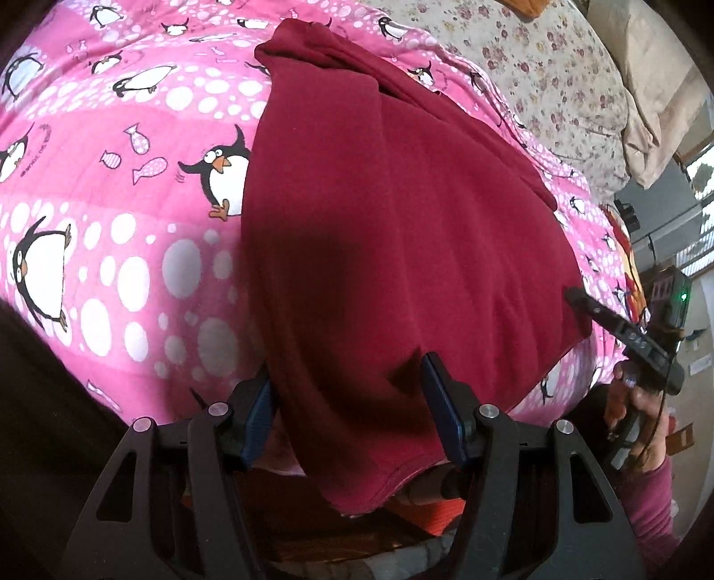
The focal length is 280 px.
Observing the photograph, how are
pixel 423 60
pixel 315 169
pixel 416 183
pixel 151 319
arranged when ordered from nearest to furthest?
pixel 151 319
pixel 315 169
pixel 416 183
pixel 423 60

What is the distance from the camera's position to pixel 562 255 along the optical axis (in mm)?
214

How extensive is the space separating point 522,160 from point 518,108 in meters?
0.316

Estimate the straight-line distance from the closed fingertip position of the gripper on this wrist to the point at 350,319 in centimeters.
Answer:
2.8

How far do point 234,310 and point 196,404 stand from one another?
4.8cm

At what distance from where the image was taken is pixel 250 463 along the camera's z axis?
6.5cm

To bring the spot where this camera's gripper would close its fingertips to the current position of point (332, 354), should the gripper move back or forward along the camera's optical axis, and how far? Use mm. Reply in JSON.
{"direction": "back", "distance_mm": 21}

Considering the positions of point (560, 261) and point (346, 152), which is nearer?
point (346, 152)

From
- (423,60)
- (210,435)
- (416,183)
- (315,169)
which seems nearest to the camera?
(210,435)

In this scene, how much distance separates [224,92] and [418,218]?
0.155 meters

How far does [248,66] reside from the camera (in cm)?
16.1

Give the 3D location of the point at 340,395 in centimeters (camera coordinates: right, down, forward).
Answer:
(-0.5, 4.3, 10.9)

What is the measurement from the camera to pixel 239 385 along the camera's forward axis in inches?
3.49

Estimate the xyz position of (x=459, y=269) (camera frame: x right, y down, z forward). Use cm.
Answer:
(6.3, -1.4, 15.5)

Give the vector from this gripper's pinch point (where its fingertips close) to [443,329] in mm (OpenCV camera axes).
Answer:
(49, -14, 12)

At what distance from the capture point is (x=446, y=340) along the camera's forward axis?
0.142 m

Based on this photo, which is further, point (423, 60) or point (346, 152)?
point (423, 60)

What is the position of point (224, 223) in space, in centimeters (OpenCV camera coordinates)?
(-5.9, -3.2, 11.3)

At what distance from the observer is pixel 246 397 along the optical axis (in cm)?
8.3

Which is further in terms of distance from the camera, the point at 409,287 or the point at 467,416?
the point at 409,287

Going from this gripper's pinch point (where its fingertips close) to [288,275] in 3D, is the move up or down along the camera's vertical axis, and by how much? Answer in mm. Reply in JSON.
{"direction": "up", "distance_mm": 42}

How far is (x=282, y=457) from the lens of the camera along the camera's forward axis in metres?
0.112

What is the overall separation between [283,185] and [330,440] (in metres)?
0.115

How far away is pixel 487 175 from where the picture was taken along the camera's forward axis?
0.180 meters

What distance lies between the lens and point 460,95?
380mm

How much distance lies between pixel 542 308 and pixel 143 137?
0.981ft

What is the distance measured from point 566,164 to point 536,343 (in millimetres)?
644
